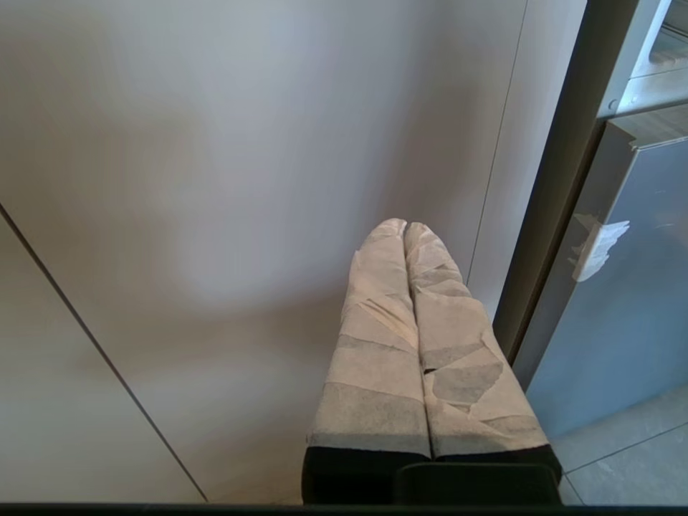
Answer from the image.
### Report the depth value at the spot at pixel <491, 104>.
about 45.5 centimetres

### Report the depth value at the cabinet panel at <190, 180>.
about 39.9 centimetres

### Report the depth value at the spot at pixel <282, 206>.
about 44.9 centimetres

### Report the depth value at the spot at pixel <36, 291>.
about 41.8 centimetres

